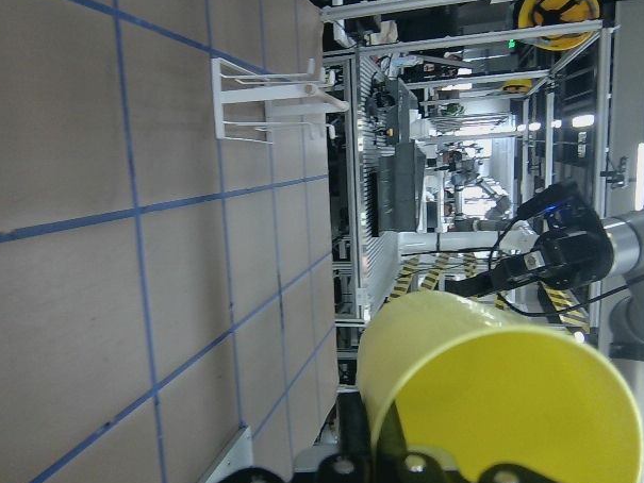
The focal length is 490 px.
Q: Depth to point 258,288, please. (in centimeters) No need to be exact.
A: 113 cm
Q: Depth to point 59,105, please. (in centimeters) No need to be exact.
A: 54 cm
Q: Depth to point 56,311, please. (in centimeters) No need to be exact.
A: 53 cm
Q: Depth to point 220,264, please. (in centimeters) No need to be exact.
A: 94 cm
Q: Depth to point 122,34, please. (in centimeters) No need to be exact.
A: 66 cm
Q: Depth to point 32,298, please. (in centimeters) No need to be exact.
A: 50 cm
